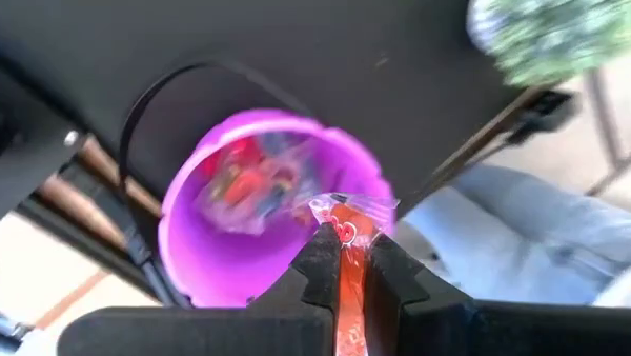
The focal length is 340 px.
Find the depth of the surface at (541,123). Tell me briefly.
Somewhere near 406mm.
Find the depth of the surface at (536,97). Tell me briefly.
Somewhere near 436mm.
Find the depth of the surface at (625,18). Tell me briefly.
Somewhere near 276mm.
Find the depth of the surface at (260,57). Tell me briefly.
Somewhere near 329mm.
Find the depth of the surface at (155,13). Tell me briefly.
Somewhere near 290mm.
